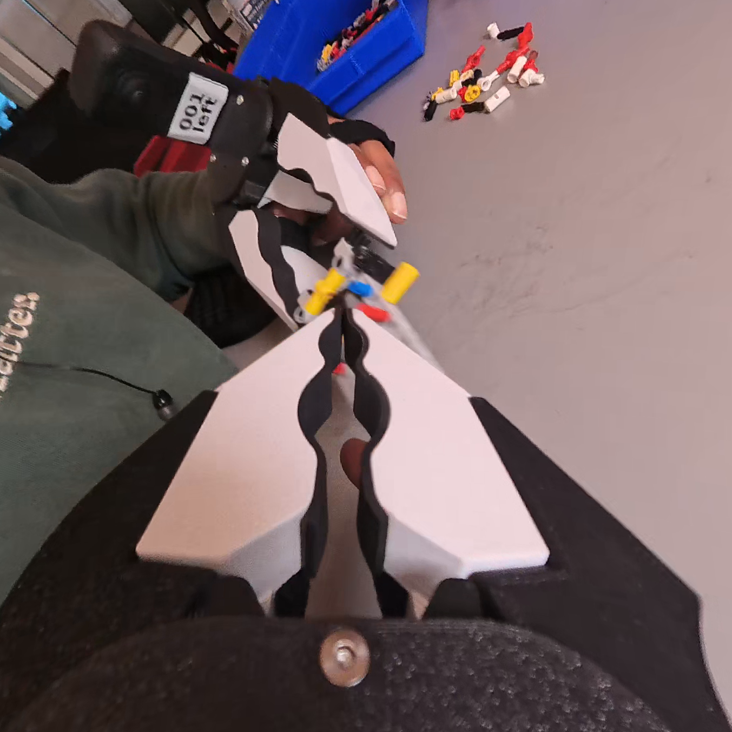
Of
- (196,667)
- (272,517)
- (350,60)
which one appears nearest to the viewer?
(196,667)

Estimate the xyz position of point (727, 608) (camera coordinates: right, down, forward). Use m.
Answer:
(0.098, 0.066, 0.126)

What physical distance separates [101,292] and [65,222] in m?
0.11

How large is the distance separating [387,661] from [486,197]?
0.27 meters

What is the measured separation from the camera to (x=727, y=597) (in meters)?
0.13

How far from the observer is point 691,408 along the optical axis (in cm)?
15.2

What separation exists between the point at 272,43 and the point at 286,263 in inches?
19.16

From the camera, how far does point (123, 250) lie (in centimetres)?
38.7

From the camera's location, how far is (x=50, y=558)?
6.2 cm

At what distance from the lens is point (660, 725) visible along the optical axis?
0.05 m

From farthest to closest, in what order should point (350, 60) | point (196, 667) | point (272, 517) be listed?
point (350, 60) → point (272, 517) → point (196, 667)

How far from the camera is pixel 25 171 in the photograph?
33.6 cm

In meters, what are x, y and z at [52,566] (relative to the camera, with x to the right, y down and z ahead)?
(-0.045, 0.029, 0.062)

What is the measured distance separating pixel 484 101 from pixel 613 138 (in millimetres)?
119

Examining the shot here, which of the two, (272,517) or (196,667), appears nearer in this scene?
(196,667)

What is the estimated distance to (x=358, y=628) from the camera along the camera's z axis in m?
0.05

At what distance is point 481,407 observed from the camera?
0.09 meters

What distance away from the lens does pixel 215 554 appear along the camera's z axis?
0.06 m

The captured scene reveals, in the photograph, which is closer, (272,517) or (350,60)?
(272,517)

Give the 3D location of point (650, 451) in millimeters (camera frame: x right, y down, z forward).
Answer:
(96, 28, 154)

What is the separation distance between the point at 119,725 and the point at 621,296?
0.20 metres

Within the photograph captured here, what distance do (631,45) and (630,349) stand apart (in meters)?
0.20
